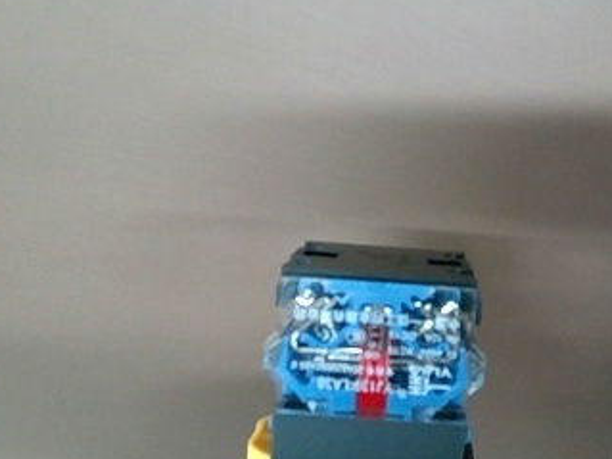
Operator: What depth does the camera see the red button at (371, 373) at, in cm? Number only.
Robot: 12.1
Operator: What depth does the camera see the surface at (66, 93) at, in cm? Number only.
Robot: 20.2
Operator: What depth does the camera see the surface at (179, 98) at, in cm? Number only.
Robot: 19.4
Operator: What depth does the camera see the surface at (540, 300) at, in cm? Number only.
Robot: 18.3
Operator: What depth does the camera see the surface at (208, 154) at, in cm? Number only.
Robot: 19.6
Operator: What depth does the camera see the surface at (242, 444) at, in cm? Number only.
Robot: 21.8
